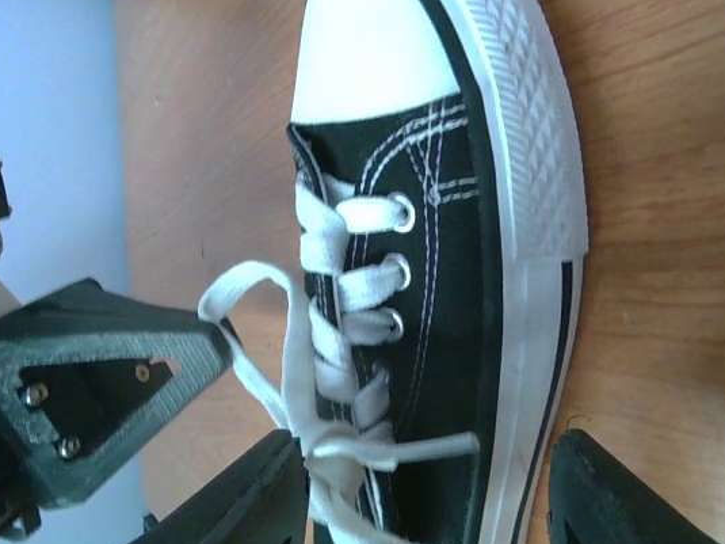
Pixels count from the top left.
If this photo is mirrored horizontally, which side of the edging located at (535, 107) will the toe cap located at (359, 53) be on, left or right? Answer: Right.
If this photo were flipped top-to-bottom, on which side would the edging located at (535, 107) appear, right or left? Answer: Right.
